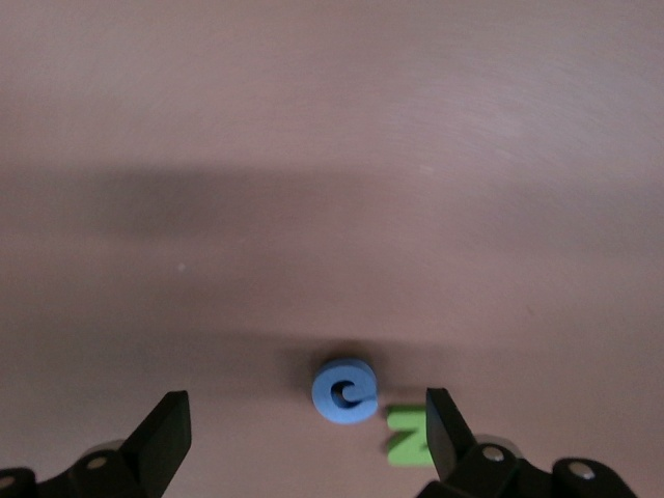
Could you work out the distance between the spot at pixel (257, 390) and the round blue letter at (344, 390)?
Around 4.5 cm
How far does the camera sit from the round blue letter at (344, 390)?
Around 19.1 cm
Which is nearer in depth, the green letter at (405, 437) or the spot at pixel (368, 42)?
The spot at pixel (368, 42)
What depth does the camera see the spot at pixel (638, 82) at?
Around 16.2 cm
If I'm looking through this camera, how far away is the spot at pixel (64, 396)?
Around 20.7 cm
